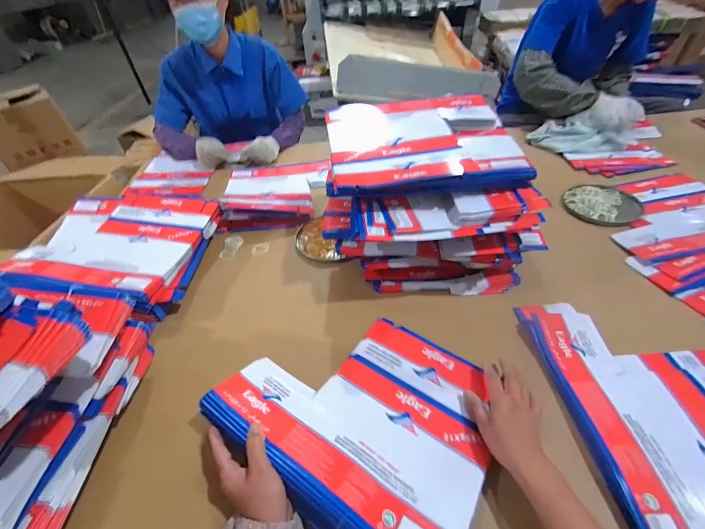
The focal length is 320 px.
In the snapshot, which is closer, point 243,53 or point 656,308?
point 656,308

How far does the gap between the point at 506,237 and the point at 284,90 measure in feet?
3.176

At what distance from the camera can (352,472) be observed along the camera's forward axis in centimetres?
38.4

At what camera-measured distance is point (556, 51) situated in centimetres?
110.9

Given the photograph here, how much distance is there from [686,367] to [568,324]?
16.5 centimetres

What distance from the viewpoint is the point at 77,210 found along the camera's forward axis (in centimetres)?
75.4

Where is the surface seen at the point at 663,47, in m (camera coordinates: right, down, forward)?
(1.872, -1.306, 1.941)

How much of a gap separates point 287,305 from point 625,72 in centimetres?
147.4

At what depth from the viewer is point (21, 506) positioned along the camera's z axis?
0.342 metres

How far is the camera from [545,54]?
1018 mm

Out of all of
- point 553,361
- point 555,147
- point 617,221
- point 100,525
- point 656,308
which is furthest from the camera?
point 555,147

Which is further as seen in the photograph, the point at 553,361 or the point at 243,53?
the point at 243,53

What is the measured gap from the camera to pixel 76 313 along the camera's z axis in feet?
1.318

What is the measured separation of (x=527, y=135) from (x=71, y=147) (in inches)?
86.09

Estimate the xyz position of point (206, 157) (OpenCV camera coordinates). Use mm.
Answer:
(-458, -337, 1014)

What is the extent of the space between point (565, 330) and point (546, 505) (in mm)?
294

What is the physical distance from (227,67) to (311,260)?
0.767 m

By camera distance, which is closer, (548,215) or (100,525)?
(100,525)

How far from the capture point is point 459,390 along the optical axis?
490 mm

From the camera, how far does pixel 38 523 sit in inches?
13.53

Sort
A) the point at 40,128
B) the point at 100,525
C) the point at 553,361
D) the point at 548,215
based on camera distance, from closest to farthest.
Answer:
the point at 100,525 < the point at 553,361 < the point at 548,215 < the point at 40,128

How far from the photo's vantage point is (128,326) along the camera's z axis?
0.466 meters

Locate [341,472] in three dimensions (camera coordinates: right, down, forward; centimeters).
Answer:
(-1.3, 24.6, 38.1)
